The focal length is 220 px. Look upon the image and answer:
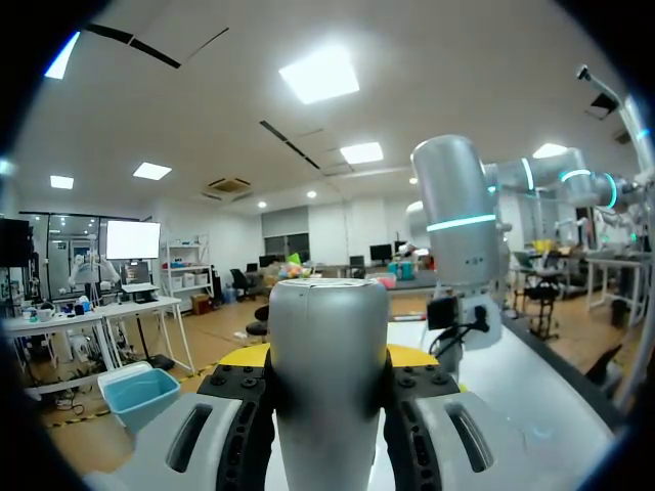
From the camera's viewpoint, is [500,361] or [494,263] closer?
[494,263]

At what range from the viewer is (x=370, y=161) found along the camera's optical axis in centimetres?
353.2

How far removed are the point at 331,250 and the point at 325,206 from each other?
112.6cm

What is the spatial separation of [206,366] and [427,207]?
7.655 ft

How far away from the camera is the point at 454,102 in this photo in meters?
1.75

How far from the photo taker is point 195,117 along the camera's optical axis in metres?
1.69

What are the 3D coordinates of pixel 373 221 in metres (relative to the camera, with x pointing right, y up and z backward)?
(0.973, 0.769, -5.128)

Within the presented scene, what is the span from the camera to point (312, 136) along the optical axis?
2.63m

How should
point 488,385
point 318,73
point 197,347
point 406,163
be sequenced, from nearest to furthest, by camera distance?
1. point 488,385
2. point 318,73
3. point 197,347
4. point 406,163

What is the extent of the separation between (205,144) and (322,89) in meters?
1.77

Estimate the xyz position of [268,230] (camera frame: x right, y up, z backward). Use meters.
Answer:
(-1.760, 0.625, -5.779)

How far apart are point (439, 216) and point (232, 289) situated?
5.39 meters

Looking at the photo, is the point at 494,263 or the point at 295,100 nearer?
the point at 494,263

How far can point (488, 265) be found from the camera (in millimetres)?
208

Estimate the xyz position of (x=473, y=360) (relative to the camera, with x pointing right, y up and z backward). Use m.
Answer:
(0.332, -0.254, -0.387)

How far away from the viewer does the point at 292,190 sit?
4591 millimetres

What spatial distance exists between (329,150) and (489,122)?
246.4 centimetres

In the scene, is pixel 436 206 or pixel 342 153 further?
pixel 342 153

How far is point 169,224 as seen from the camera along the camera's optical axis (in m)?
3.75

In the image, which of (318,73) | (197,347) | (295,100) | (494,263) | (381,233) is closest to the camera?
(494,263)

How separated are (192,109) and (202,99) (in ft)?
0.65

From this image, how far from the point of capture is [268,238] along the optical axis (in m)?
5.79

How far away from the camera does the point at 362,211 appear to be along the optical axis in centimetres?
518.9
